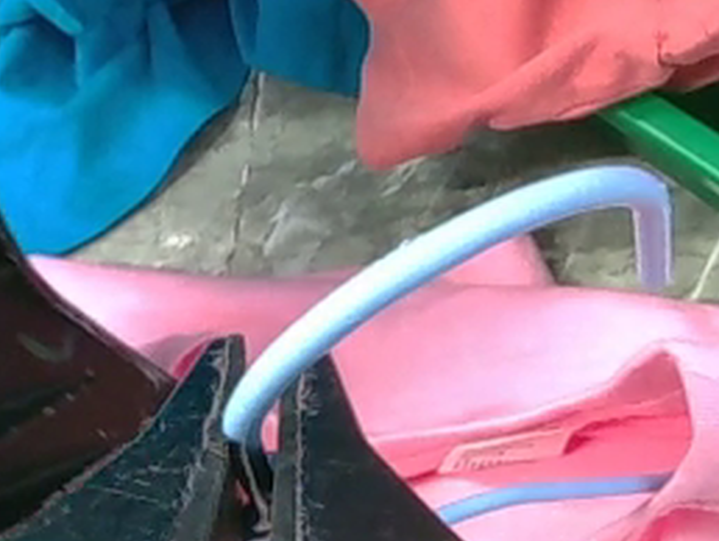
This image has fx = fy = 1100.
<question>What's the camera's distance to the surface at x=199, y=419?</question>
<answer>The surface at x=199, y=419 sits about 11.1 cm away.</answer>
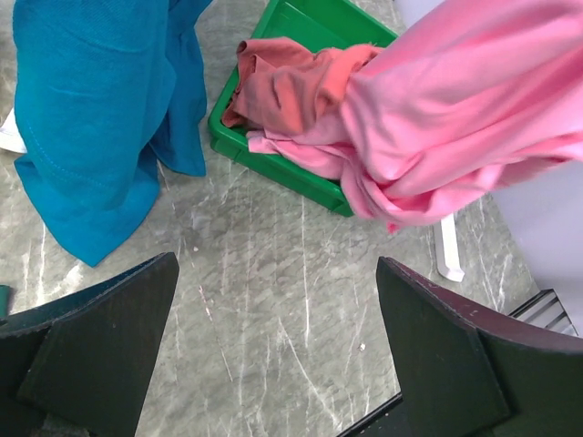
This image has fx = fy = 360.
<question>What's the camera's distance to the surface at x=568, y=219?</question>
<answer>The surface at x=568, y=219 sits about 62.5 cm away.</answer>
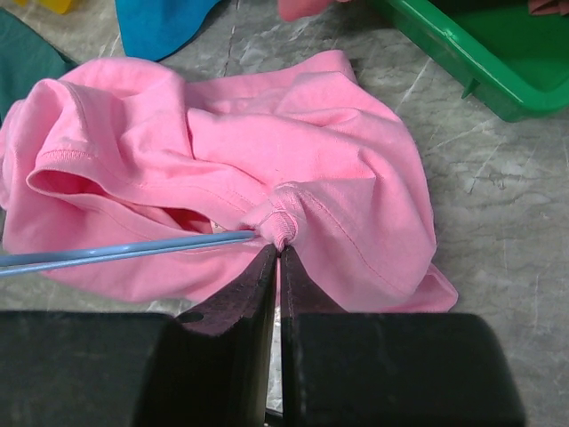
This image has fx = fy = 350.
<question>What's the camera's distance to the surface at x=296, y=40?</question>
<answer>The surface at x=296, y=40 sits about 29.9 cm away.</answer>
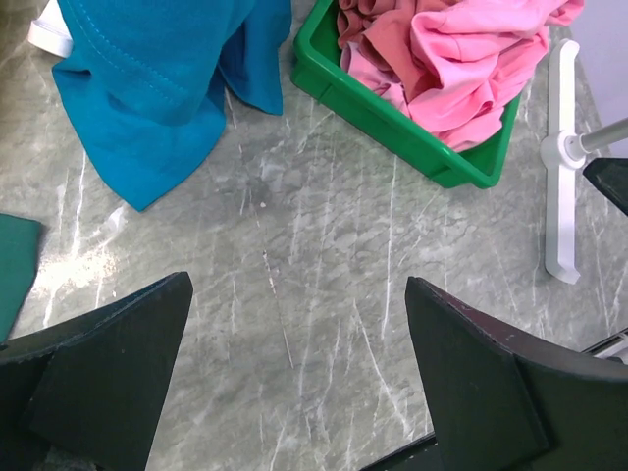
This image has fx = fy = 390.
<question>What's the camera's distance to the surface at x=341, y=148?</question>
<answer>The surface at x=341, y=148 sits about 40.0 cm away.</answer>
